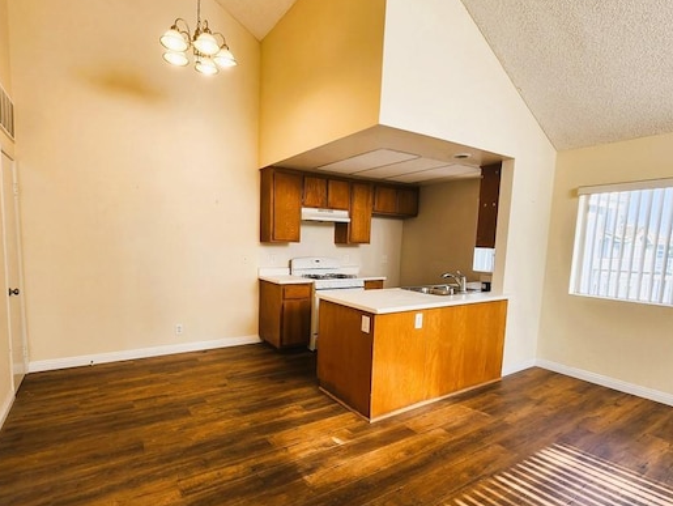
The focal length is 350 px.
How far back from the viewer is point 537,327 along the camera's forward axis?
4.26 meters

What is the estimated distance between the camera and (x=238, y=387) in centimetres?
316

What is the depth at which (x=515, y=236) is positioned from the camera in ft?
12.5

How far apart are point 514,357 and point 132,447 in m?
3.83

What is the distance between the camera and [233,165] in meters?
4.32

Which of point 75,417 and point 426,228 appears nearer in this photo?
point 75,417

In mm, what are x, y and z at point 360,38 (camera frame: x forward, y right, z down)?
(2795, 161, -1620)

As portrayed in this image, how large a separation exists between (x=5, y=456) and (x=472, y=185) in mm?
5755

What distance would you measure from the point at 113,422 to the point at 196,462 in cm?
89

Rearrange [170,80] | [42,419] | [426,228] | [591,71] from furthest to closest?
[426,228]
[170,80]
[591,71]
[42,419]

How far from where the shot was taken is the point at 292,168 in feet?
14.6

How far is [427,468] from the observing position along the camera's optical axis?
218cm

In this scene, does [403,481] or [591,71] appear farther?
[591,71]

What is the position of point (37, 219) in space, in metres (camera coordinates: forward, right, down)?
(3.16, -2.91, -0.32)

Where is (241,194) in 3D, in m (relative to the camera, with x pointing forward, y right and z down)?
(4.40, -1.24, -0.73)

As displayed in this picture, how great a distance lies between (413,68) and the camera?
275 centimetres

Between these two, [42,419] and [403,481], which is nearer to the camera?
[403,481]

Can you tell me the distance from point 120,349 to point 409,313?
3145 mm

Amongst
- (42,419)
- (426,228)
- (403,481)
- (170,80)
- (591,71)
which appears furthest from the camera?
(426,228)

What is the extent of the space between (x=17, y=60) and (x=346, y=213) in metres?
3.87

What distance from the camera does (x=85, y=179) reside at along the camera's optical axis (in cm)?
339

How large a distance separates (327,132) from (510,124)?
1.79 m

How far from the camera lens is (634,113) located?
11.1ft
